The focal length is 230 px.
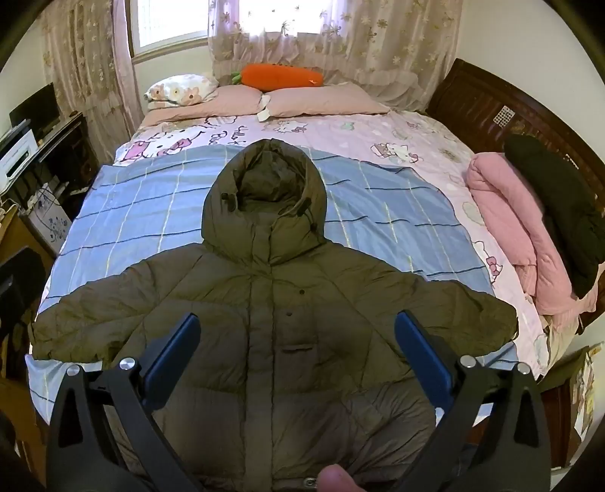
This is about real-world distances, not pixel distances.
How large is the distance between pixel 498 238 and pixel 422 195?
12.70 inches

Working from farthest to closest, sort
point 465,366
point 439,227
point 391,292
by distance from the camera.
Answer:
1. point 439,227
2. point 391,292
3. point 465,366

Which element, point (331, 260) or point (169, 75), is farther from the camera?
point (169, 75)

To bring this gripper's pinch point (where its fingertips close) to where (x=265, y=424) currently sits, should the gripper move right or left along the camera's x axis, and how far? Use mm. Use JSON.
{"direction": "left", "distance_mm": 54}

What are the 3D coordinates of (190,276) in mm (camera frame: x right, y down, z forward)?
(-221, 59, 433)

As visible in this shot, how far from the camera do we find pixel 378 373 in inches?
13.78

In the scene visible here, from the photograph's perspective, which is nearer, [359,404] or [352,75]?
[359,404]

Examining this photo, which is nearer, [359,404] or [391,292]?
[359,404]

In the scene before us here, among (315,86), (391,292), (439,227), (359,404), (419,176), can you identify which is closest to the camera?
(359,404)

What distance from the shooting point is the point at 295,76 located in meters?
1.088

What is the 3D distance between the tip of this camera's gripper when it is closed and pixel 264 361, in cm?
28.4

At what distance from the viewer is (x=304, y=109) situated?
0.997 metres

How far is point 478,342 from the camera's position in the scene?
36.9cm

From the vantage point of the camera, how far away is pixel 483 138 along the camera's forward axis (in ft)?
3.173

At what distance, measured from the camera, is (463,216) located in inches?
25.45

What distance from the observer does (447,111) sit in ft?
3.933

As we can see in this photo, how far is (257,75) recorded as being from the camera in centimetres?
105.5

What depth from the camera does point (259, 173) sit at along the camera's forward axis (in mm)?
555

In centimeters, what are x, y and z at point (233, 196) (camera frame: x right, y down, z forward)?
(-14.5, -11.1, 48.6)

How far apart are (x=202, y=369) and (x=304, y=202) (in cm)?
37.2

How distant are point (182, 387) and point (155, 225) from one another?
42.0 centimetres

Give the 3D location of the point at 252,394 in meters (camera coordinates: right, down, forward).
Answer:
(-0.076, 0.235, 0.315)

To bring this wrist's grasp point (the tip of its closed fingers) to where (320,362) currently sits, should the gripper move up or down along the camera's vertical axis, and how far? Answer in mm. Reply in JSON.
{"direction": "down", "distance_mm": 160}

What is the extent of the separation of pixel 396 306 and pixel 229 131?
910 millimetres

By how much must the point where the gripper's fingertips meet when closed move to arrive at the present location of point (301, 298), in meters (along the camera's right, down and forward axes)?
(0.002, 0.061, 0.310)

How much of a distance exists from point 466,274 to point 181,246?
2.350 ft

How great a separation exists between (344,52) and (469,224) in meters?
1.242
